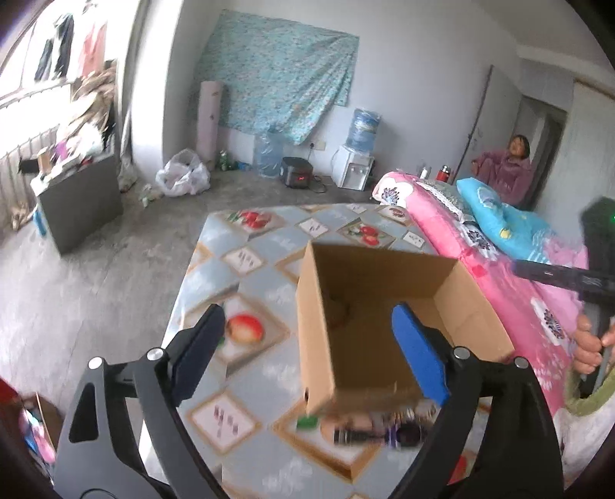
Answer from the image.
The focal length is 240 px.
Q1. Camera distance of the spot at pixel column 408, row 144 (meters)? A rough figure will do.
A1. 2.1

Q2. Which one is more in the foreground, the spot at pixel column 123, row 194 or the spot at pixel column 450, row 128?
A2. spot at pixel column 123, row 194

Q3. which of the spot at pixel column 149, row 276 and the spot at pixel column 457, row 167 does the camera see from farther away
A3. spot at pixel column 457, row 167

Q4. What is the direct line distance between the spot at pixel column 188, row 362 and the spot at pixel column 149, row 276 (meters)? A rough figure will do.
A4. 1.1

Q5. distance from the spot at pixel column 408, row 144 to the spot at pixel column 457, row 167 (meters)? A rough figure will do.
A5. 0.7

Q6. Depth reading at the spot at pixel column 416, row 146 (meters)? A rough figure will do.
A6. 2.1

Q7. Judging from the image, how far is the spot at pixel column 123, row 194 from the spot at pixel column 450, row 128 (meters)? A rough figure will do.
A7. 3.1

